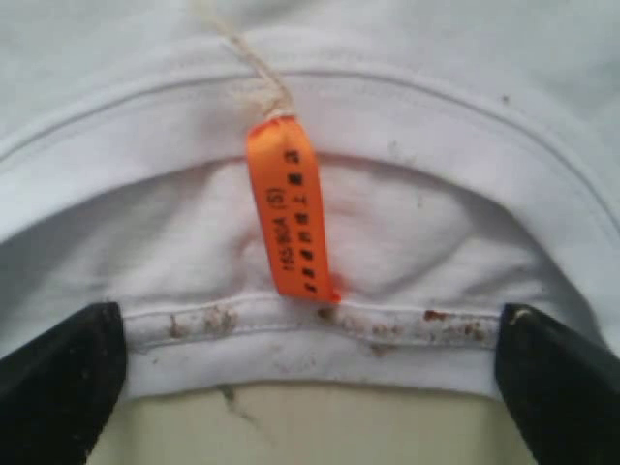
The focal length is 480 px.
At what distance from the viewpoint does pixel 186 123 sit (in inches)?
4.30

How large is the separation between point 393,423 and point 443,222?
2.34 inches

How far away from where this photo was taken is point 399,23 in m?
0.104

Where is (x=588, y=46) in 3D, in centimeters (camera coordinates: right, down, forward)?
(6.2, -3.7, 10.6)

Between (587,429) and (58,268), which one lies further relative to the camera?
(58,268)

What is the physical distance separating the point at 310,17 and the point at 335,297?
6.4 centimetres

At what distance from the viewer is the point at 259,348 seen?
126mm

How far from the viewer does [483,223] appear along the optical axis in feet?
0.380

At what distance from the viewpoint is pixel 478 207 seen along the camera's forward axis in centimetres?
11.4

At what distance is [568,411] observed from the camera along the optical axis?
0.091 m

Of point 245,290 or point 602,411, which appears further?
point 245,290

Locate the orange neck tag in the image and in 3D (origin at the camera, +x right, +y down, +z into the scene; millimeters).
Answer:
(289, 209), at (-4, 0, 96)

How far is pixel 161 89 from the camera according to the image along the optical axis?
107mm

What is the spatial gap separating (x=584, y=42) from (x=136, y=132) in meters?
0.102

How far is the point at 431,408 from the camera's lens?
13.2cm

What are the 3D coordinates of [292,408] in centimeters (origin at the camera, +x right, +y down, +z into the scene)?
(-0.4, 5.4, 13.1)

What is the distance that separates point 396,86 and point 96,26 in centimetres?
6.7

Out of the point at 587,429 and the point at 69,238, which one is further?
the point at 69,238
